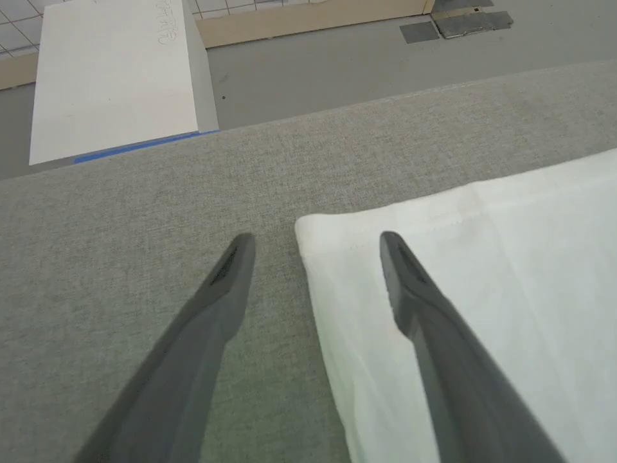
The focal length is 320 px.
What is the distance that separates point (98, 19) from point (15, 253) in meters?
0.513

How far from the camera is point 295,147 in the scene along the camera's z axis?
16.4 cm

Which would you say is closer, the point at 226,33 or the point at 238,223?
the point at 238,223

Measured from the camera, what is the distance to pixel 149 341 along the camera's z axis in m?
0.129

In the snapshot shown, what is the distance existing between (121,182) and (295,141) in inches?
3.64

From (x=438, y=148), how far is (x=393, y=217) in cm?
4.8

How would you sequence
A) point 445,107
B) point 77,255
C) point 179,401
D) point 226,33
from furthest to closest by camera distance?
1. point 226,33
2. point 445,107
3. point 77,255
4. point 179,401

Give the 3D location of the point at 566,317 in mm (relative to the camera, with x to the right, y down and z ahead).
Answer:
(107, 36, 129)

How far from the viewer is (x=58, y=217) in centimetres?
15.1

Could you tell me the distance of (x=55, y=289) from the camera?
0.452 feet

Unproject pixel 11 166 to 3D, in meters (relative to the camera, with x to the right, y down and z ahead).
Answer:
(-0.567, -0.124, 0.570)

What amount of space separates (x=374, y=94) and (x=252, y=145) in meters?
0.527

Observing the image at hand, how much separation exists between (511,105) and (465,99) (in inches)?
1.01

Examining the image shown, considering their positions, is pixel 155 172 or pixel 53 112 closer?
pixel 155 172

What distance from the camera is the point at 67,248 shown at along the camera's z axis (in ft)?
0.474

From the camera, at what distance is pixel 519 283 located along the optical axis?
0.135 meters

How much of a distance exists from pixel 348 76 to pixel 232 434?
647 millimetres

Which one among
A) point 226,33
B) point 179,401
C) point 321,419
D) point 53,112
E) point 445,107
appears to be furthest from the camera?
point 226,33

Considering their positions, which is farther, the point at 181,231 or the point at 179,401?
the point at 181,231

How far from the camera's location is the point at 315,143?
16.4 centimetres

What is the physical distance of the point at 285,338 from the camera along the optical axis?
0.129 m

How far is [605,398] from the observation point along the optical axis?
0.388 feet

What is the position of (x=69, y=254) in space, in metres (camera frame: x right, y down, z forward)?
(-0.112, 0.011, 0.143)
